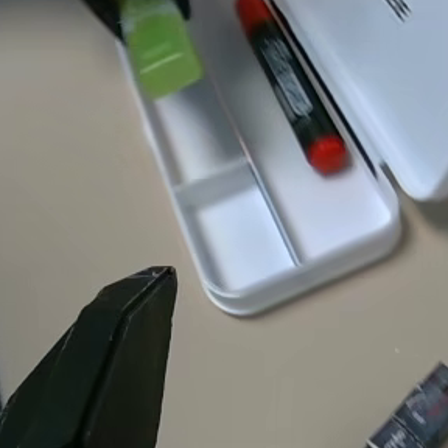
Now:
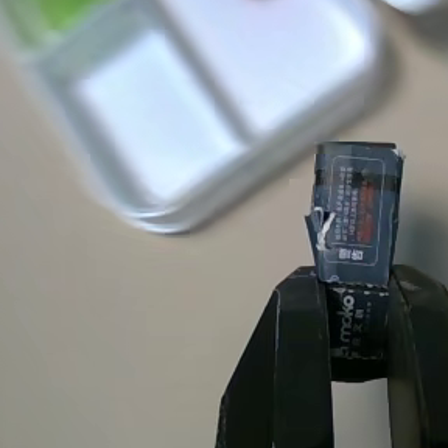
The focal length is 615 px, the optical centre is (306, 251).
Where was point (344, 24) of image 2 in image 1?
[379, 202]
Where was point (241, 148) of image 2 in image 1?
[297, 266]
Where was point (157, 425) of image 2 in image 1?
[200, 441]
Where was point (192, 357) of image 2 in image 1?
[235, 397]
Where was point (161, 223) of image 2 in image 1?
[232, 304]
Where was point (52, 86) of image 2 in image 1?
[182, 209]
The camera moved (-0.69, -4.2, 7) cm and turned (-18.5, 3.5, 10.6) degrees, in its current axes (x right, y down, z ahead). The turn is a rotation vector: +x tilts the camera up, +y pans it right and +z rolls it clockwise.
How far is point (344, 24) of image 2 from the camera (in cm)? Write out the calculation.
In image 1: (379, 202)
Lens distortion: small
Corrected for the turn = (379, 202) rotated by (18.5, -3.5, -10.6) degrees = (315, -19)
Parallax in y = -19 - 24 = -43 px
Pixels from centre = -19 - 251 = -270 px
Depth = (focal length * move down - pixels from centre * move ahead) / parallax = (615 * (-4.2) - (-270) * 7) / (-43) = (-2583 - (-1890)) / (-43) = -693 / (-43) = 16.1 cm
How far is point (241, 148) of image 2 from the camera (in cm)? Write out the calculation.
In image 1: (297, 266)
Lens distortion: small
Corrected for the turn = (297, 266) rotated by (18.5, -3.5, -10.6) degrees = (242, 68)
Parallax in y = 68 - 148 = -80 px
Pixels from centre = 68 - 251 = -183 px
Depth = (focal length * move down - pixels from centre * move ahead) / parallax = (615 * (-4.2) - (-183) * 7) / (-80) = (-2583 - (-1281)) / (-80) = -1302 / (-80) = 16.3 cm
